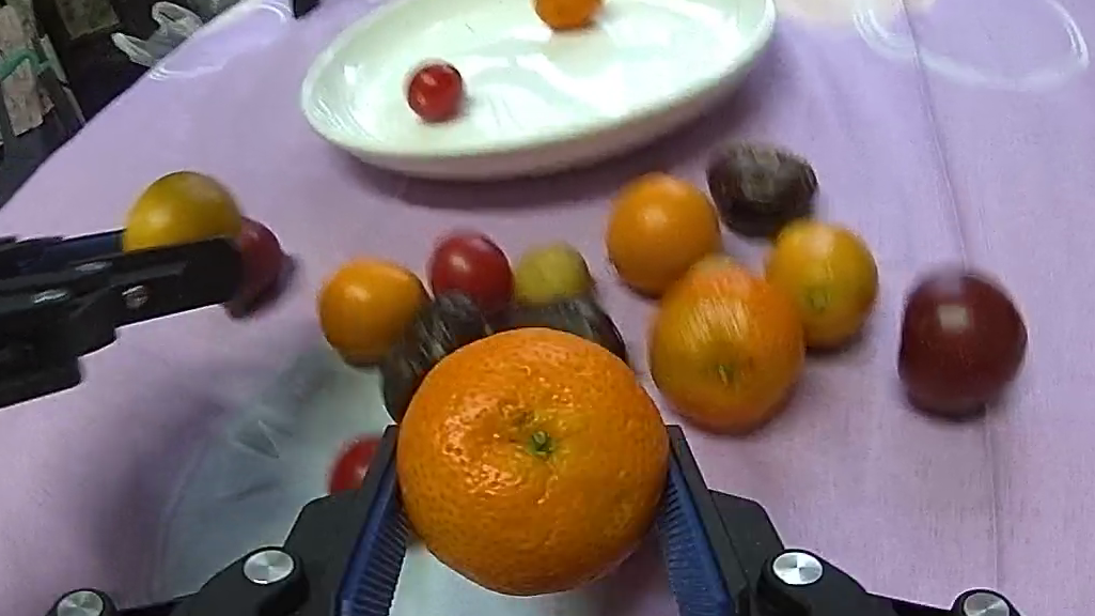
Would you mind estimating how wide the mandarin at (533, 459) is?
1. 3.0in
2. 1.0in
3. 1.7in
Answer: 3
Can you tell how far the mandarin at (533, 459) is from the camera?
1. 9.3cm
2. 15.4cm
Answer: 1
